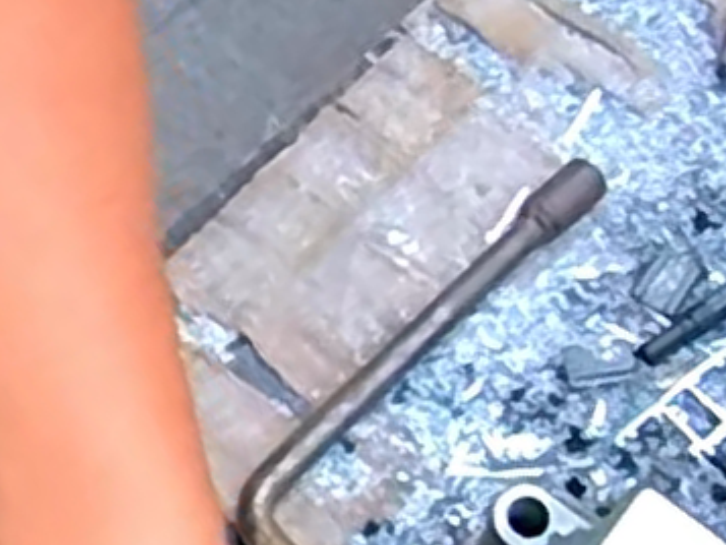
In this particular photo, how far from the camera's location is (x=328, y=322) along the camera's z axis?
601 millimetres

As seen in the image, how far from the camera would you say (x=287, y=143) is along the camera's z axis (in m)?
0.64

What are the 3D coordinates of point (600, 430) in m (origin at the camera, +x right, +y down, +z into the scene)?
(0.104, 0.068, 0.580)

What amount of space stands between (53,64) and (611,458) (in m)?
0.35

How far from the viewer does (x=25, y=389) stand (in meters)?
0.29

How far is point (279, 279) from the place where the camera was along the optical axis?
609 millimetres

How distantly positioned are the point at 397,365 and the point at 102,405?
0.28m

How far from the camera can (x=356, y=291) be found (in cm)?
60.9

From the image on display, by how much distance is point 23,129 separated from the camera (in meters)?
0.29

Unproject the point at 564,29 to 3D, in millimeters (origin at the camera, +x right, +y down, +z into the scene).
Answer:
(108, -130, 693)

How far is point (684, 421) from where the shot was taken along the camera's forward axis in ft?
1.91

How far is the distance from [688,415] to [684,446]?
0.01 meters

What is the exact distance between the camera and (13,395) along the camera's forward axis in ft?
0.97

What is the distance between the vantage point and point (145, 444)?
308 mm

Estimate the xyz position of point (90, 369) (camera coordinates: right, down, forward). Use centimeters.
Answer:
(-6.1, 2.1, 30.1)
